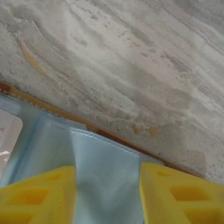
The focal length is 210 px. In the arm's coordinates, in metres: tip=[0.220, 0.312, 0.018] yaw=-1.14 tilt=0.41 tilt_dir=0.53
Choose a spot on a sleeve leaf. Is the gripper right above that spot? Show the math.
Sleeve leaf: at (105, 153)
Spot straight below the gripper: (108, 174)
Gap right in the image ≈ -0.001 m
Gap up in the image ≈ 0.010 m
Image right, in the arm's axes = (cos(yaw), sin(yaw)) = (cos(-1.14), sin(-1.14)) = (0.418, -0.909)
Image up, in the arm's axes = (-sin(yaw), cos(yaw)) = (0.909, 0.418)
Move = gap right · image right + gap up · image up = -0.001 · (0.418, -0.909) + 0.010 · (0.909, 0.418) = (0.009, 0.005) m
New position = tip + move = (0.220, 0.312) + (0.009, 0.005) = (0.229, 0.317) m
Length of the move = √(0.009² + 0.005²) = 0.010 m
Lined up (within 0.02 m)? 0.010 < 0.02, so yes
